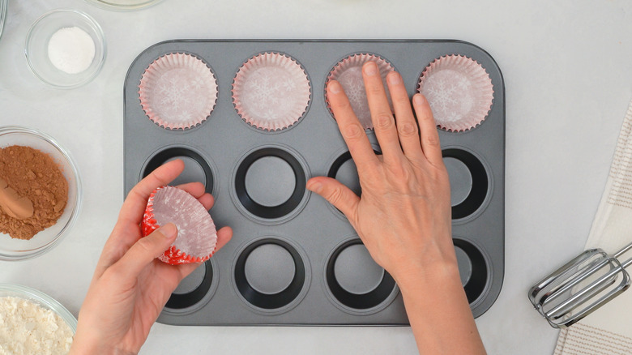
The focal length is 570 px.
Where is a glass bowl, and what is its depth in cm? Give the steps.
Location: (42, 48)
Edges: (33, 73), (93, 19)
Size in the image = √((93 − 33)² + (73 − 19)²) = 81 px
Actual size ≈ 7.7 cm
Depth = focal length × actual size ÷ size in the image = 570 × 7.7 ÷ 81 = 54.2 cm
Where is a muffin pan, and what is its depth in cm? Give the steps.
Location: (276, 198)
Edges: (124, 150), (503, 221)
Size in the image = √((503 − 124)² + (221 − 150)²) = 386 px
Actual size ≈ 34.8 cm
Depth = focal length × actual size ÷ size in the image = 570 × 34.8 ÷ 386 = 51.4 cm
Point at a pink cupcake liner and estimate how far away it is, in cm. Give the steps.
Location: (271, 91)
Edges: (232, 96), (309, 87)
Size in the image = √((309 − 232)² + (96 − 87)²) = 78 px
Actual size ≈ 7.2 cm
Depth = focal length × actual size ÷ size in the image = 570 × 7.2 ÷ 78 = 52.6 cm
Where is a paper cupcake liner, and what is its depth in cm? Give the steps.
Location: (177, 91)
Edges: (138, 93), (216, 89)
Size in the image = √((216 − 138)² + (93 − 89)²) = 78 px
Actual size ≈ 7.2 cm
Depth = focal length × actual size ÷ size in the image = 570 × 7.2 ÷ 78 = 52.6 cm
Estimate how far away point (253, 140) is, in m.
0.509
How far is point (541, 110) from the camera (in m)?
0.545
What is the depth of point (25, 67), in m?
0.540
